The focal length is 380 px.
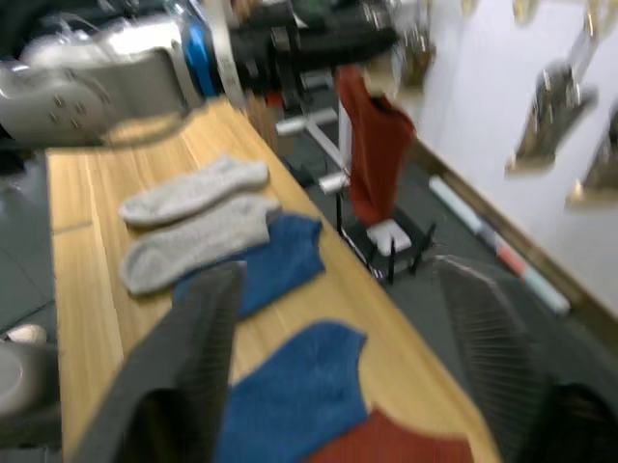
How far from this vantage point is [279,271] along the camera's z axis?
40.0 centimetres

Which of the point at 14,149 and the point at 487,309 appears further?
the point at 14,149

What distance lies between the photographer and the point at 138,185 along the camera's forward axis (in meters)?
0.52

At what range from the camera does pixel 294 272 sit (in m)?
0.40

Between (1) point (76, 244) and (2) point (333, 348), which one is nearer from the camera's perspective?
(2) point (333, 348)

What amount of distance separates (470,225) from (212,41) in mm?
1152

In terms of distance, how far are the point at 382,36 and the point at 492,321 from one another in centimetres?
23.1

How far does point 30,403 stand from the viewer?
0.33 m

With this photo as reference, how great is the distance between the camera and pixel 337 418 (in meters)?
0.30

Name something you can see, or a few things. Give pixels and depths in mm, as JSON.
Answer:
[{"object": "red sock", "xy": [386, 443], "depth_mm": 284}]

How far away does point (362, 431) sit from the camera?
0.952 ft

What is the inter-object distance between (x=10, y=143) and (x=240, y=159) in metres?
0.31

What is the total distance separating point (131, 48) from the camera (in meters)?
0.23

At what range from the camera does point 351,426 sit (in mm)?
292

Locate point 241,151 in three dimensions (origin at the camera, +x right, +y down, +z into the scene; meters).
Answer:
(-0.101, -0.114, 0.556)

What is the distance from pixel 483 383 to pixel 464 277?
0.92 inches

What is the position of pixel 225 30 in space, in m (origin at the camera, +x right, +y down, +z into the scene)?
(-0.055, -0.130, 0.243)

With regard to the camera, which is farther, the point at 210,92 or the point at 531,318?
the point at 210,92
